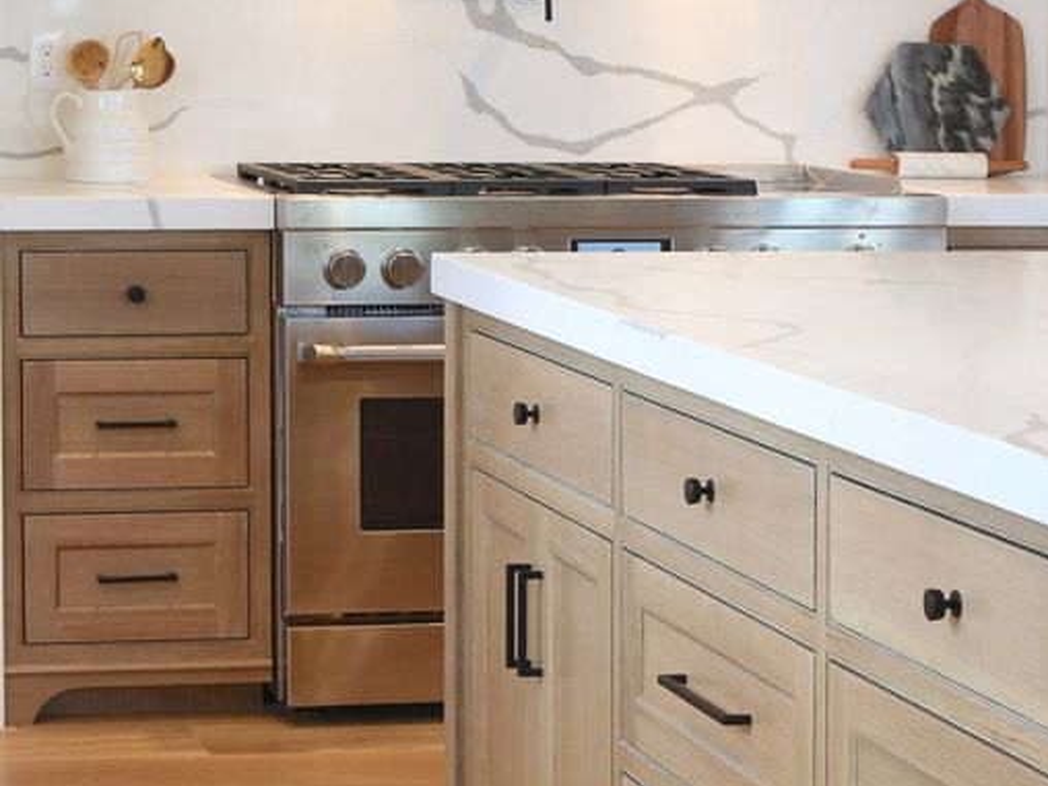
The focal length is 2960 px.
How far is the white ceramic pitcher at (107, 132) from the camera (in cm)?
523.8
